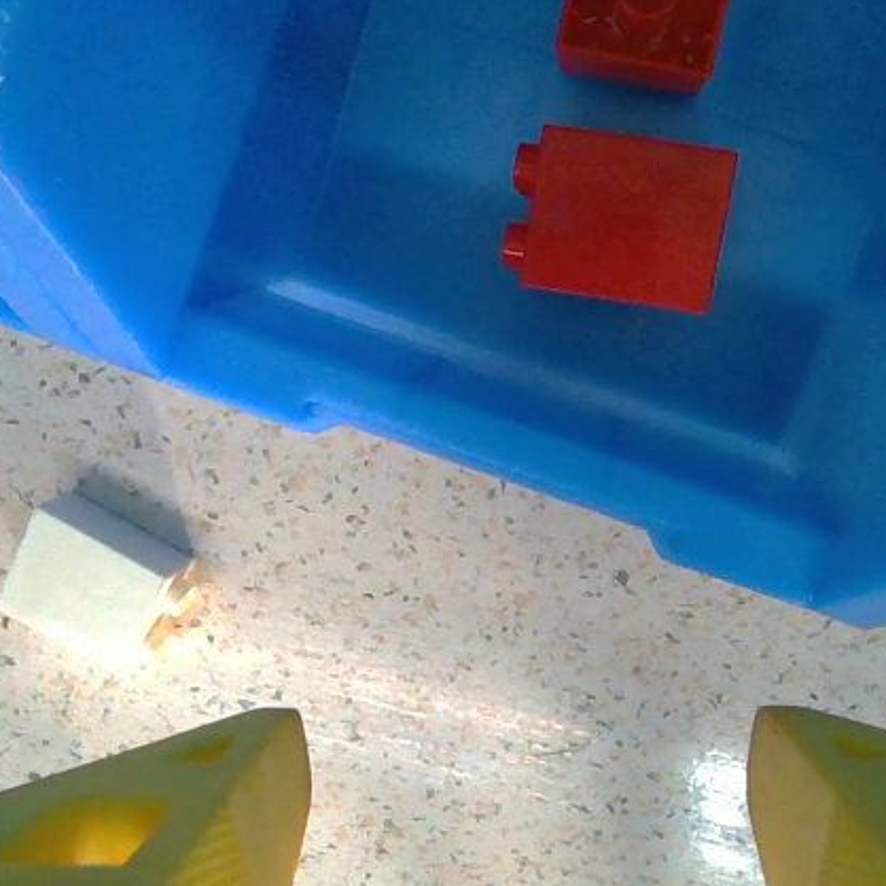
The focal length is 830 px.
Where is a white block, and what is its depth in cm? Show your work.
Location: (94, 581)
Opposite edges: (21, 543), (164, 622)
Span in pixels = sqrt((164 - 21)**2 + (622 - 543)**2) = 163 px
True span ~ 4.1 cm
Depth = focal length * true span / span in pixels = 830 * 4.1 / 163 = 20.9 cm
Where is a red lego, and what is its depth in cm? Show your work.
Location: (626, 225)
Opposite edges: (532, 204), (721, 234)
Span in pixels = sqrt((721 - 532)**2 + (234 - 204)**2) = 191 px
True span ~ 3.7 cm
Depth = focal length * true span / span in pixels = 830 * 3.7 / 191 = 16.1 cm
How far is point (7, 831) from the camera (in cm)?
6.4
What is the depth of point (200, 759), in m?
0.077
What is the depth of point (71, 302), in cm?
13.1
